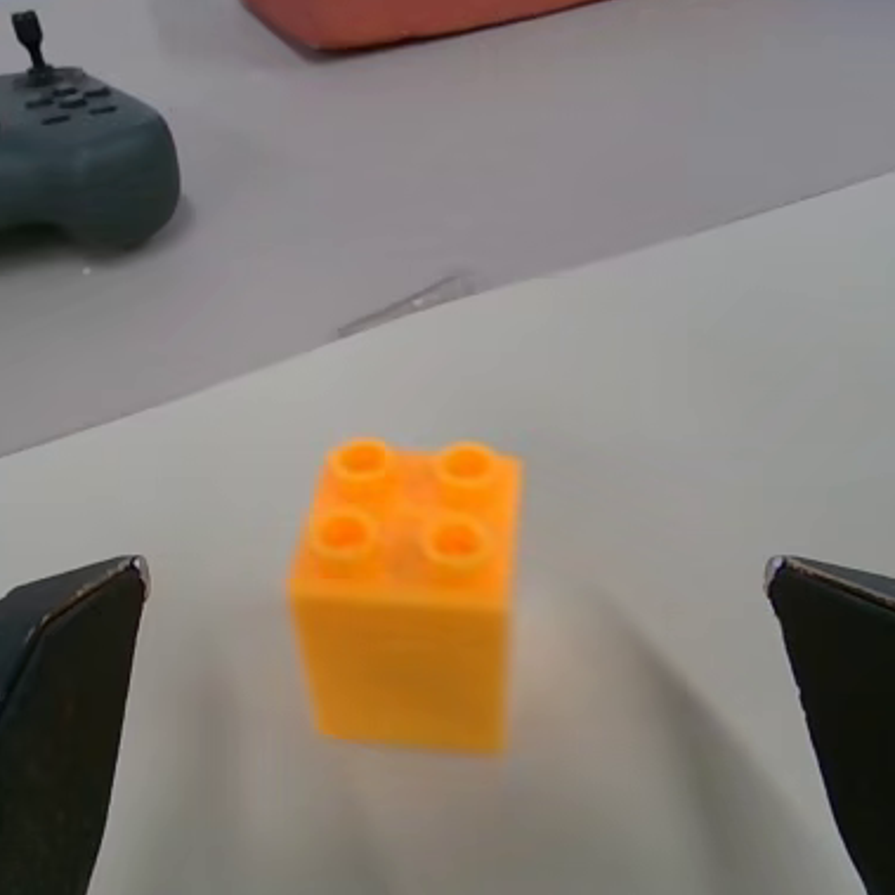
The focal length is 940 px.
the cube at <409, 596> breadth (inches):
1.2
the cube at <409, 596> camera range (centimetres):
12.7
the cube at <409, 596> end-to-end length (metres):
0.045
